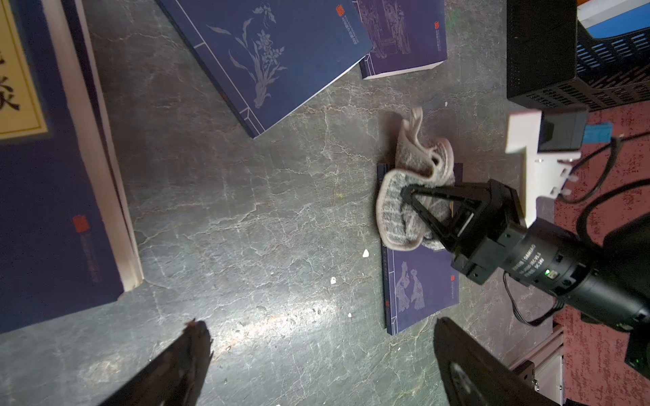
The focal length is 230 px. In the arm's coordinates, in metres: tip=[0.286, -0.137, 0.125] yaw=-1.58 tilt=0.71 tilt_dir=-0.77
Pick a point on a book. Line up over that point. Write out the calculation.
Book: at (419, 291)
Where the gripper would land: (253, 267)
Offset right in the picture ≈ 0.205 m
Offset up in the picture ≈ -0.052 m
Picture right, in the arm's axes = (cos(yaw), sin(yaw)) = (cos(-1.58), sin(-1.58)) = (-0.009, -1.000)
Picture up, in the arm's axes = (-sin(yaw), cos(yaw)) = (1.000, -0.009)
Move = offset right × picture right + offset up × picture up = 0.205 × (-0.009, -1.000) + (-0.052) × (1.000, -0.009) = (-0.054, -0.205) m
Goal = tip + move = (0.286, -0.137) + (-0.054, -0.205) = (0.232, -0.342) m
Length of the move = √((-0.054)² + (-0.205)²) = 0.212 m
Lined up already (within 0.02 m)? 0.212 ≥ 0.02, so no
